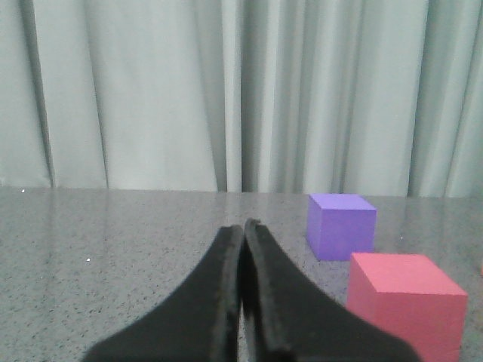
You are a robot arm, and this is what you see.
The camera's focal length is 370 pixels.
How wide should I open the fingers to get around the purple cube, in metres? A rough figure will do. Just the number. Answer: 0.08
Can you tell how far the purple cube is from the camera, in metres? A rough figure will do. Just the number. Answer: 0.41
